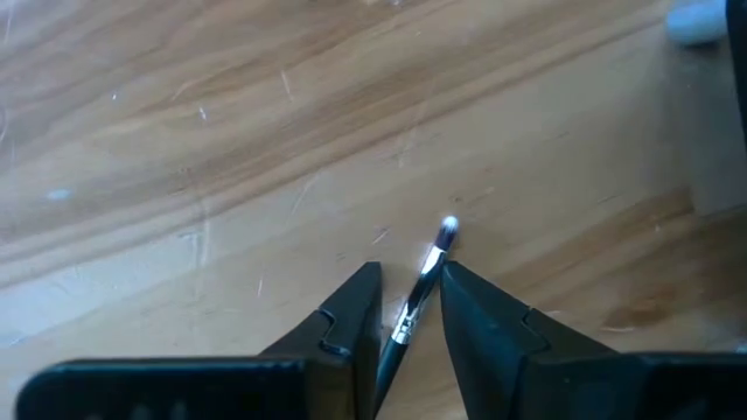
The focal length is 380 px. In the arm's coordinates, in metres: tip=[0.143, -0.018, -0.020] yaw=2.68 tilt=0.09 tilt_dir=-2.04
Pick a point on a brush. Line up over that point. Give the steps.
Brush: pixel (423, 280)
Where the gripper would land: (416, 272)
Offset right in the picture ~ 0.002 m
Offset up in the picture ~ -0.002 m
Picture right, in the arm's axes = (cos(yaw), sin(yaw)) = (cos(2.68), sin(2.68)) = (-0.895, 0.445)
Picture up, in the arm's axes = (-sin(yaw), cos(yaw)) = (-0.445, -0.895)
Move = offset right * picture right + offset up * picture up = 0.002 * (-0.895, 0.445) + (-0.002) * (-0.445, -0.895) = (-0.001, 0.003) m
New position = tip + move = (0.143, -0.018) + (-0.001, 0.003) = (0.142, -0.015) m
Distance to move = sqrt((-0.001)**2 + 0.003**2) = 0.003 m
Already lined up (within 0.02 m)? 0.003 < 0.02, so yes
